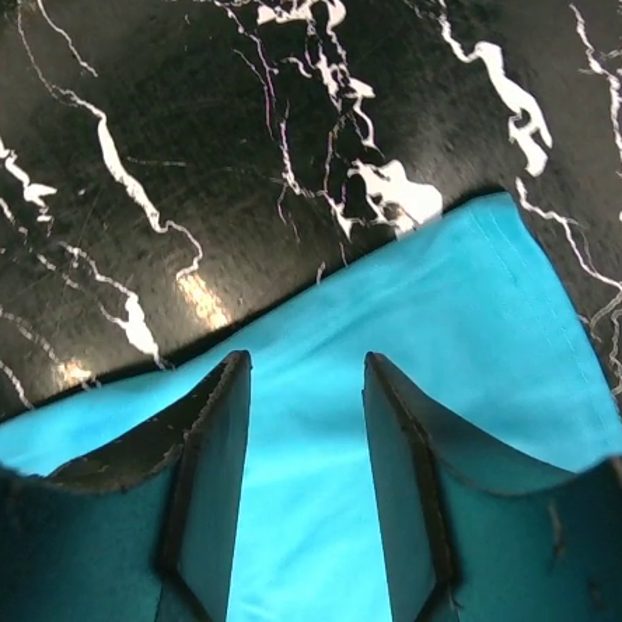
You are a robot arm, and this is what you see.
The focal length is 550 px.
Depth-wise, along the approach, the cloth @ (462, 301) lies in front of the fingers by 6.1cm.
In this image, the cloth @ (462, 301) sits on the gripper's right.
